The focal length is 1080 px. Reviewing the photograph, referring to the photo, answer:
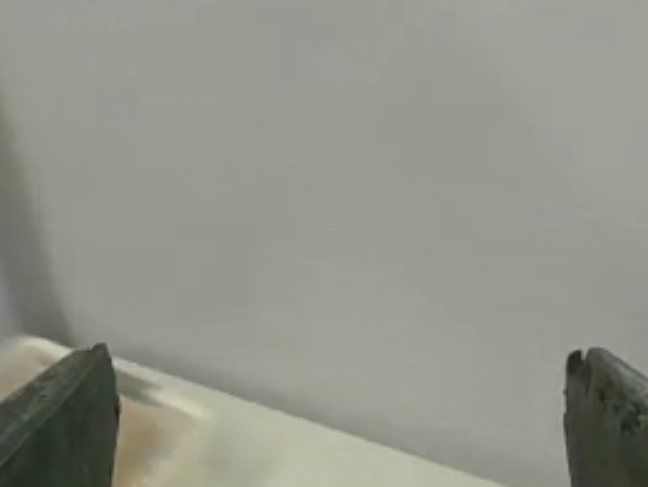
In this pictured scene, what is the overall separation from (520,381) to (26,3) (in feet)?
1.505

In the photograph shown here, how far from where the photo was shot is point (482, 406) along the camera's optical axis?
0.780 m

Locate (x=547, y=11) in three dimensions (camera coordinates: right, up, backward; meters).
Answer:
(0.126, 0.130, -0.598)

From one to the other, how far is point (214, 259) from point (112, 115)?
13.6 centimetres

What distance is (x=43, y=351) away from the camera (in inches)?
34.28

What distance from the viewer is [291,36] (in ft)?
2.293

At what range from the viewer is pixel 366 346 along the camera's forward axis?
0.812m

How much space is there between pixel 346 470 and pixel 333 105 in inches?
11.47

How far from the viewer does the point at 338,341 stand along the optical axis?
82.3 cm

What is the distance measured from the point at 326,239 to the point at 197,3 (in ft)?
0.617

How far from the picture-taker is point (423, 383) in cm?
79.9

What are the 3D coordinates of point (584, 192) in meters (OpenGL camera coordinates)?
(0.158, 0.031, -0.644)

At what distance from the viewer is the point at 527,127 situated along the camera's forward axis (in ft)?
2.107

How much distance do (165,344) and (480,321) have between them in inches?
12.66

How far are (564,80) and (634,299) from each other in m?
0.149

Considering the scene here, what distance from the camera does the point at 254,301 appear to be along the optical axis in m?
0.853

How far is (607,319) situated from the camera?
683 mm

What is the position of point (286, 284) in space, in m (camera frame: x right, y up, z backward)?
(-0.028, -0.031, -0.821)
